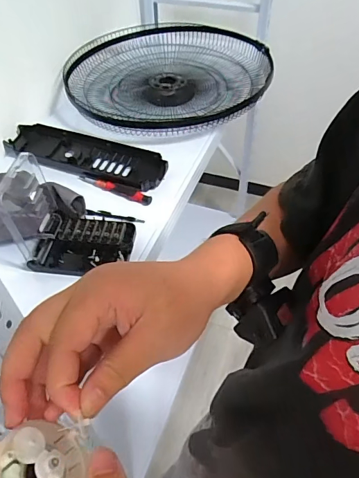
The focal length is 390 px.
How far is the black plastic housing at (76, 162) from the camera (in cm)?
80.9
